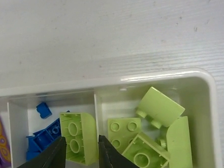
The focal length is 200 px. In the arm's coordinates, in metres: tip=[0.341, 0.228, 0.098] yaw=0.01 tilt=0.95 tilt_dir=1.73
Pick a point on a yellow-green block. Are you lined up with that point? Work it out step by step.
Yellow-green block: at (77, 124)
Going straight down, the gripper lands at: (87, 138)
Gap right in the picture ≈ -0.009 m
Gap up in the picture ≈ 0.011 m
Picture right, in the arm's axes = (cos(yaw), sin(yaw)) = (cos(0.01), sin(0.01)) = (1.000, 0.010)
Picture up, in the arm's axes = (-sin(yaw), cos(yaw)) = (-0.010, 1.000)
Move = gap right × picture right + gap up × picture up = -0.009 × (1.000, 0.010) + 0.011 × (-0.010, 1.000) = (-0.009, 0.011) m
New position = tip + move = (0.341, 0.228) + (-0.009, 0.011) = (0.332, 0.239) m
Length of the move = √((-0.009)² + 0.011²) = 0.014 m
Lined up (within 0.02 m)? 0.014 < 0.02, so yes
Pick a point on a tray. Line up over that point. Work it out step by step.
Tray: at (154, 76)
Going straight down, the gripper lands at: (87, 138)
Gap right in the picture ≈ 0.054 m
Gap up in the picture ≈ 0.047 m
Picture right, in the arm's axes = (cos(yaw), sin(yaw)) = (cos(0.01), sin(0.01)) = (1.000, 0.010)
Picture up, in the arm's axes = (-sin(yaw), cos(yaw)) = (-0.010, 1.000)
Move = gap right × picture right + gap up × picture up = 0.054 × (1.000, 0.010) + 0.047 × (-0.010, 1.000) = (0.054, 0.048) m
New position = tip + move = (0.341, 0.228) + (0.054, 0.048) = (0.395, 0.276) m
Length of the move = √(0.054² + 0.048²) = 0.072 m
Lined up already (within 0.02 m)? 0.072 ≥ 0.02, so no
